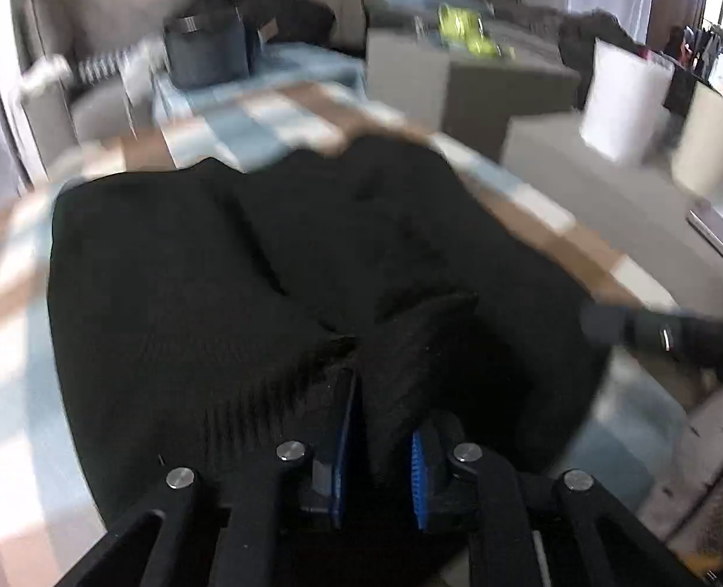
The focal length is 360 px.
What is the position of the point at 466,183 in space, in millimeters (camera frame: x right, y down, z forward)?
(122, -129, 406)

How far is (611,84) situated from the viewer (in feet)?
0.990

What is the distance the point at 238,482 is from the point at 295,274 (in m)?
0.194

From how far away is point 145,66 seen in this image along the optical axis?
1.177 m

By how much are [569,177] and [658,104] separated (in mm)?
169

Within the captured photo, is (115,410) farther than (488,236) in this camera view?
No

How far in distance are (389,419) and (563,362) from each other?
16.4cm

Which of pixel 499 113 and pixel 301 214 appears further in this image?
pixel 499 113

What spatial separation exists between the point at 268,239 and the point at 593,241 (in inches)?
13.13

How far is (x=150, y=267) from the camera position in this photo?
0.231 meters

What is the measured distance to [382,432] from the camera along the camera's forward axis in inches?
3.61

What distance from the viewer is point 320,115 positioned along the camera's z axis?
1.750 feet

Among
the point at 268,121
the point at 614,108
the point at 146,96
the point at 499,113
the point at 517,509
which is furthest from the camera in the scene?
the point at 146,96

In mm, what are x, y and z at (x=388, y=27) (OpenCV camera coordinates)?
(180, -2028, 2266)

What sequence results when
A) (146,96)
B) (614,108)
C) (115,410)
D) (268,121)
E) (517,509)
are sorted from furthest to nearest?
(146,96), (268,121), (614,108), (115,410), (517,509)

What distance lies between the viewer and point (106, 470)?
0.133 m

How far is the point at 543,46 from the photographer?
1605mm

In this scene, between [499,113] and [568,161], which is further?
[499,113]

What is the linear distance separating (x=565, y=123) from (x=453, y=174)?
24.6cm

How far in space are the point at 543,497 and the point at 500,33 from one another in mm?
2794

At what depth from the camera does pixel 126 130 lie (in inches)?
54.68

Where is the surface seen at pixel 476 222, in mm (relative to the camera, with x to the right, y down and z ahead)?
(95, -59, 291)

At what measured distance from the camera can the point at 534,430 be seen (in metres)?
0.183
